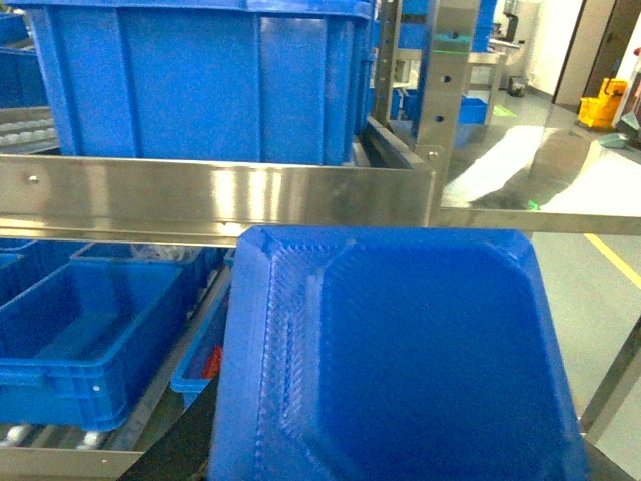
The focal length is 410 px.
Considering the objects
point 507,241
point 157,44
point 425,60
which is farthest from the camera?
point 425,60

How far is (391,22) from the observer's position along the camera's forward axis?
1.028m

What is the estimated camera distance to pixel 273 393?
0.063 meters

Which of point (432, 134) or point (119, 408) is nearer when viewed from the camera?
point (432, 134)

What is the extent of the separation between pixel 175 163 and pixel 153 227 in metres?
0.084

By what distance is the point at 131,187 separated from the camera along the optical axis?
1.415 ft

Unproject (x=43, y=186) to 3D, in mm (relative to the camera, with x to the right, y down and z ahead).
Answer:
(-309, -69, 434)

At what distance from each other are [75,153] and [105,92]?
2.94 inches

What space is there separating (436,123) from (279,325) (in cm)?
53.1

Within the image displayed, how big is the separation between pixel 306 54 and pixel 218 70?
88 millimetres

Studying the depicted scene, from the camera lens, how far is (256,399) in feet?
0.206

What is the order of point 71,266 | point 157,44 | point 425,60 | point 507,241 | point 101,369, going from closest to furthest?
point 507,241 < point 157,44 < point 425,60 < point 101,369 < point 71,266

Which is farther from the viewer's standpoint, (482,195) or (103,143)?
(482,195)

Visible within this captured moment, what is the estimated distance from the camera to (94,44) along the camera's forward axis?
388mm

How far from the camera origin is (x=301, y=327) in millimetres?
67

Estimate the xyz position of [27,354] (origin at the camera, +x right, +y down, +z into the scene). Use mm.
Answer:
(-694, 238, 924)

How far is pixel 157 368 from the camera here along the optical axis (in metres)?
0.918

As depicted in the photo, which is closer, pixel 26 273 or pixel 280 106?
pixel 280 106

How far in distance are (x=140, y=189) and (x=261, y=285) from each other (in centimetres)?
41.4

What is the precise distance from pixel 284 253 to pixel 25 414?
3.081 feet

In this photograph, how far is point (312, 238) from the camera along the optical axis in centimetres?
7.4

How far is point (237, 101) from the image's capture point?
1.337 feet

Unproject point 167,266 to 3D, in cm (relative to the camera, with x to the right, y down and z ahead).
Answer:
(-43.1, 4.1, 107.5)
